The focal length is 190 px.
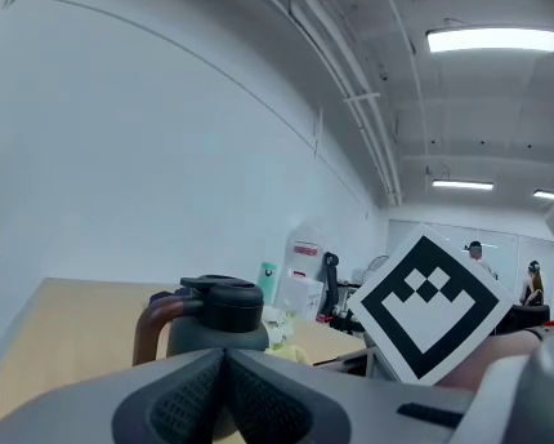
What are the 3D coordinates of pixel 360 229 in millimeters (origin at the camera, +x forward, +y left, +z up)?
(3764, -1585, -108)

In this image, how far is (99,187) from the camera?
65.4cm

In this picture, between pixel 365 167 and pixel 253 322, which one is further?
pixel 365 167

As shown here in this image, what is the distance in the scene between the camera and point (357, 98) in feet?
7.23

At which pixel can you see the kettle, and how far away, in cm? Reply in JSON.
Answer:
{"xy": [208, 320], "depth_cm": 19.2}

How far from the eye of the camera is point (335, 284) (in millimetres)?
2543

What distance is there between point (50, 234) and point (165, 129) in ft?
2.57

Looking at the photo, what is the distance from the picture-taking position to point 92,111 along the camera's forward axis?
0.60 m

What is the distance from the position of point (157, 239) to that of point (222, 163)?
647mm

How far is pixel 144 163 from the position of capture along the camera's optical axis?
0.83 metres

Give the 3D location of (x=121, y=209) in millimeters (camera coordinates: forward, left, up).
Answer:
(737, 718, 83)

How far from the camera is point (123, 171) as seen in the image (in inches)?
29.28

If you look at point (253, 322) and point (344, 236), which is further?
point (344, 236)

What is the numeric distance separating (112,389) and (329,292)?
2687 millimetres

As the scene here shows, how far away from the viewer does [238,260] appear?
136.5 centimetres

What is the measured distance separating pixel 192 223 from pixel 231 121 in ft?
2.55

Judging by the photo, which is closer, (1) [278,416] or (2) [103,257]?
(1) [278,416]

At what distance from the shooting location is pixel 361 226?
3.81 metres
